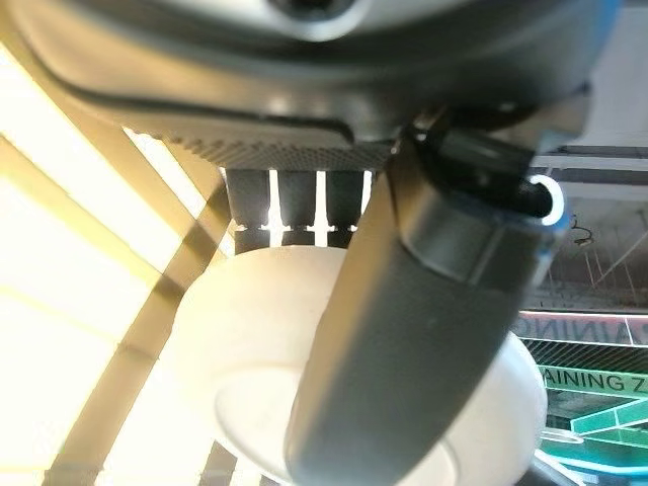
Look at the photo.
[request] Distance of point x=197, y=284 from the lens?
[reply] 11.2 centimetres.
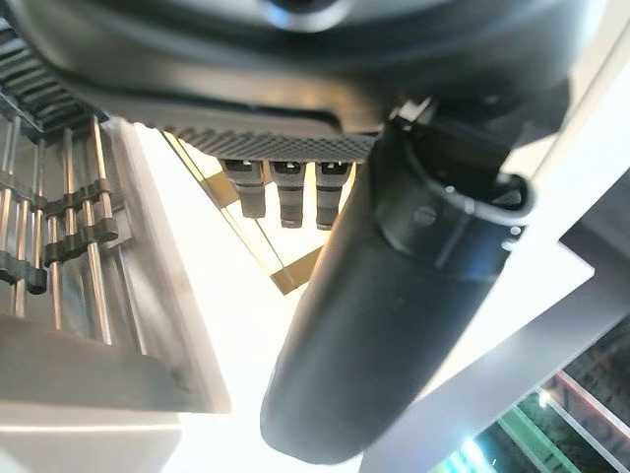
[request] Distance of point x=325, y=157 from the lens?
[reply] 8.6 centimetres.
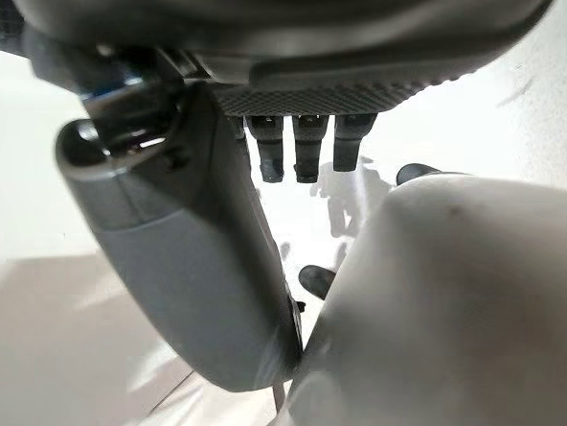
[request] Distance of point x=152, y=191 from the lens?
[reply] 5.0 centimetres.
